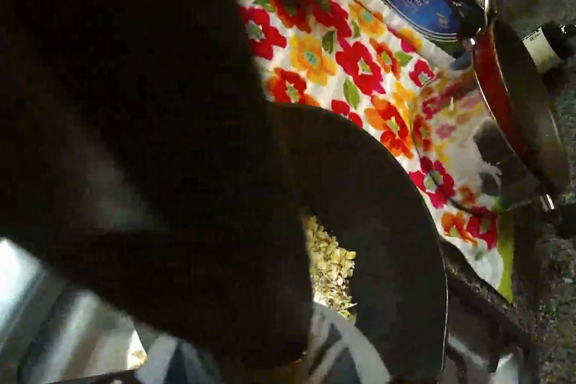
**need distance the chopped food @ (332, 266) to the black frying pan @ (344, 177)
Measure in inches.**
2.5 inches

